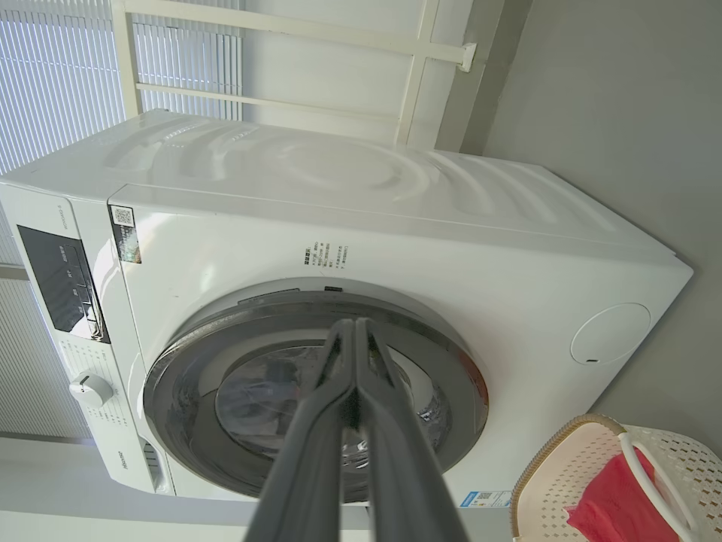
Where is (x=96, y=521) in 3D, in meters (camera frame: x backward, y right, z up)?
(-1.621, -1.264, -1.199)

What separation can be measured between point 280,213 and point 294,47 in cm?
84.6

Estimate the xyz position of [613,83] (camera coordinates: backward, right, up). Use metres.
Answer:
(-0.618, 0.421, 0.313)

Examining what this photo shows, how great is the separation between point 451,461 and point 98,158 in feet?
2.155

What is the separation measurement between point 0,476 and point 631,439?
2607 millimetres

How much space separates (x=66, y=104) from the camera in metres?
1.041

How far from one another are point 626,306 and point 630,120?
31.1 cm

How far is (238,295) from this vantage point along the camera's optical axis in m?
0.412

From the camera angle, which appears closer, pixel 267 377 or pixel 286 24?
pixel 267 377

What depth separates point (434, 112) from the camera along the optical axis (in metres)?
1.136

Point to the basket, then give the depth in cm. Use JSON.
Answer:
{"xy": [711, 474], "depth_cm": 35.8}

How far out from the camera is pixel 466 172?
61.7 cm

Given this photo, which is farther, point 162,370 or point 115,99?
point 115,99

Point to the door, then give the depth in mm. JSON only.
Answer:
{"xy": [448, 360], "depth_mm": 435}

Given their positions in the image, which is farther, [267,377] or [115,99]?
[115,99]

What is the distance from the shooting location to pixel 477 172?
636mm

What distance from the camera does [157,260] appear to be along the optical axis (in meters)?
0.392

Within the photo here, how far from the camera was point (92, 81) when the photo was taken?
101.9cm

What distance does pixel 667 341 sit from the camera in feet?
1.613
